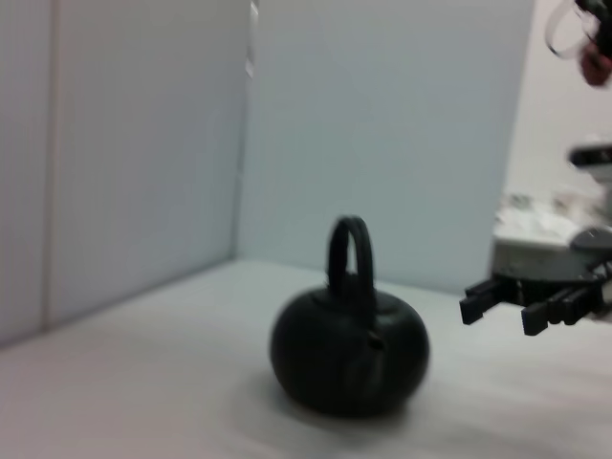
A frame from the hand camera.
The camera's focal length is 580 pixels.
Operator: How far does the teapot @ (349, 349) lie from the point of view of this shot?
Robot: around 420 millimetres
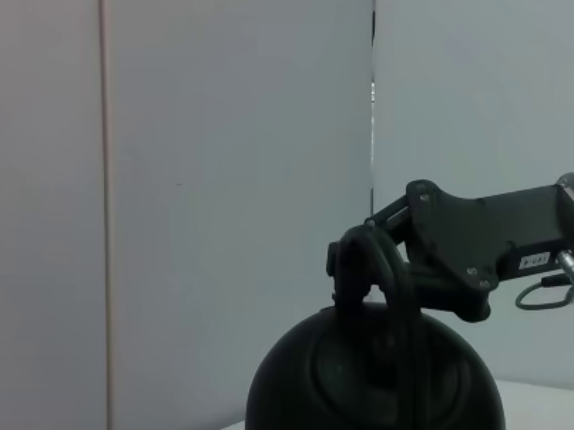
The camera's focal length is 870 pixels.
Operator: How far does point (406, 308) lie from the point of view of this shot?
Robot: around 362 millimetres
